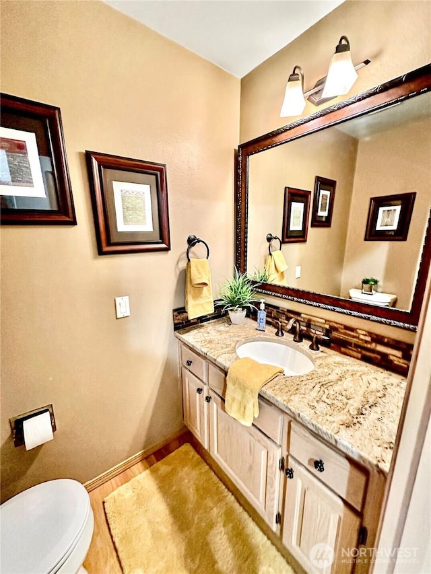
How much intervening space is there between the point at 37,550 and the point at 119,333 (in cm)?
86

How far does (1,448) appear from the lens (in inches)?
42.5

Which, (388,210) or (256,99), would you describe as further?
(256,99)

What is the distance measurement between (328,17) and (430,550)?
1.93 metres

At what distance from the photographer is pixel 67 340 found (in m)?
1.18

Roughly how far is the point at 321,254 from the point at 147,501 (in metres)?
1.75

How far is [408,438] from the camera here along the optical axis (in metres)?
0.45

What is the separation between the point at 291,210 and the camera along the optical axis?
1418 mm

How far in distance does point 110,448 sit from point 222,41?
8.14ft

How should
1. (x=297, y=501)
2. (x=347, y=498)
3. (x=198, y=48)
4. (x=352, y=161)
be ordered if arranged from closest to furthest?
(x=347, y=498) < (x=297, y=501) < (x=352, y=161) < (x=198, y=48)

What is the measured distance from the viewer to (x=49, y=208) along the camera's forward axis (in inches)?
41.1

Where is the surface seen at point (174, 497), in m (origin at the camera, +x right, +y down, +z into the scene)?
(-0.24, 1.24, 1.36)

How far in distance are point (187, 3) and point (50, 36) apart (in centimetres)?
63

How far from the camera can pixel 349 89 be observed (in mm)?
1025

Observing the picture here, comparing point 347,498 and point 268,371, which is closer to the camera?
point 347,498

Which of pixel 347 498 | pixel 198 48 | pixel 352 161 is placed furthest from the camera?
pixel 198 48

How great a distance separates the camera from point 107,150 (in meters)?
1.17

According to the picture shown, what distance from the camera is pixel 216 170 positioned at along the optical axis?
1.58 metres

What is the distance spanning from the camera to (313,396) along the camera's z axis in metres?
0.92

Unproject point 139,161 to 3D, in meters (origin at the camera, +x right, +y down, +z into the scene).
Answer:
(-0.42, -0.69, 1.26)

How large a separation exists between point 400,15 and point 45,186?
1612mm

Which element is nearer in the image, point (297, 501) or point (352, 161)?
point (297, 501)

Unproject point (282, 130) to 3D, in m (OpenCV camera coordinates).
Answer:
(0.40, -0.93, 1.37)
